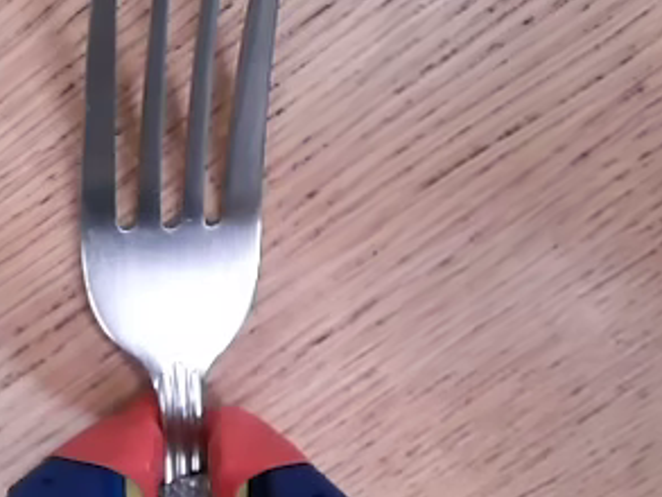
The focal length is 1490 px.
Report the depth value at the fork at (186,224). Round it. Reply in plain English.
The fork at (186,224) has a depth from the camera of 7 in.
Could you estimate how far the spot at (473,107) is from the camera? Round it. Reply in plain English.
The spot at (473,107) appears at a camera distance of 7 in.
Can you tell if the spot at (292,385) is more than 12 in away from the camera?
no
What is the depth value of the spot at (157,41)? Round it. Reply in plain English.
In camera coordinates, the spot at (157,41) has a depth of 7 in.
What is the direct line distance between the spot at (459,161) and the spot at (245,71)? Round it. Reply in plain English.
A string stretched from the spot at (459,161) to the spot at (245,71) would measure 1 in.
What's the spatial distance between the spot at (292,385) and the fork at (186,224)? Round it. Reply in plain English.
Straight-line distance, the spot at (292,385) to the fork at (186,224): 1 in.
